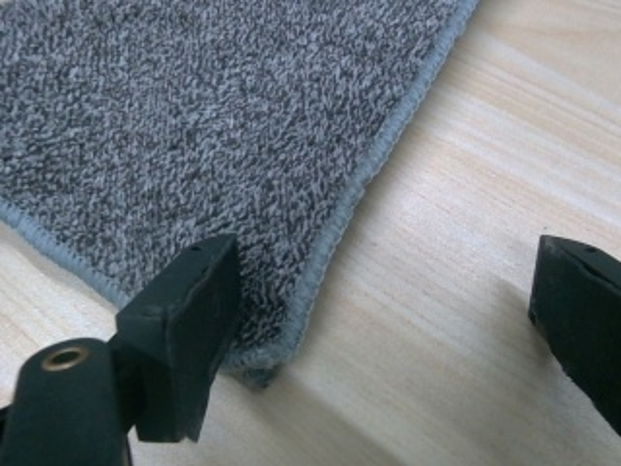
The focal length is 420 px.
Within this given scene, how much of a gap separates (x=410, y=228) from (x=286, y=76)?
0.056 m

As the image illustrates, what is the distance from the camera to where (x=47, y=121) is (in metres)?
0.111

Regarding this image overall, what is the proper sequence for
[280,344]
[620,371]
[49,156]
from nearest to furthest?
[620,371] < [280,344] < [49,156]

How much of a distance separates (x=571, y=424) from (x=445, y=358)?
0.031 m

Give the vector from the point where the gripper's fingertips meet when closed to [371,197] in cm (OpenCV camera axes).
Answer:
(-0.1, -1.7, 0.9)

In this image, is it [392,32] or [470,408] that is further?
[392,32]

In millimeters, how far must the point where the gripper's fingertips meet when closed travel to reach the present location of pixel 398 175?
26

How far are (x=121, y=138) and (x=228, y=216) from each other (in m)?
0.036

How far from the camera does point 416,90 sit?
0.107 metres

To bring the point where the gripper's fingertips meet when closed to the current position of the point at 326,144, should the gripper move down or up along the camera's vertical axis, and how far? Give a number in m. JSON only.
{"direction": "up", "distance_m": 0.028}

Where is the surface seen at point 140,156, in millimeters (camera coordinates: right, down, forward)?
(-41, -19, 106)

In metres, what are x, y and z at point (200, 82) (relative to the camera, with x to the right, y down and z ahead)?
(-0.029, -0.041, 0.117)

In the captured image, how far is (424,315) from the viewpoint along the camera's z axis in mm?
103

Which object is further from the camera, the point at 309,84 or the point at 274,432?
the point at 309,84

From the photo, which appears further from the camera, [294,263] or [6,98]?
[6,98]

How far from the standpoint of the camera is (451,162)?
122mm

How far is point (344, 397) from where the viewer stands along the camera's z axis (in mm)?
98

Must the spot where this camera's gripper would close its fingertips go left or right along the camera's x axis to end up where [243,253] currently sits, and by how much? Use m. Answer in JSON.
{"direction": "left", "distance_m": 0.034}

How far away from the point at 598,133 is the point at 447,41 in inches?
2.14

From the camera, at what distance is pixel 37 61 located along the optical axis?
0.121 metres

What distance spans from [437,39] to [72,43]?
103 mm

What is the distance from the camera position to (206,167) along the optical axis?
0.103 m

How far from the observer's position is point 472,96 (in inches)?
5.17

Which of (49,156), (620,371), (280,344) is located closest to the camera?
(620,371)

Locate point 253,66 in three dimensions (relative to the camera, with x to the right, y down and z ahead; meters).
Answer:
(-0.016, -0.046, 0.118)

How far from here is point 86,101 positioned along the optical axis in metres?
0.115

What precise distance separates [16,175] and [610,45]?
0.594 ft
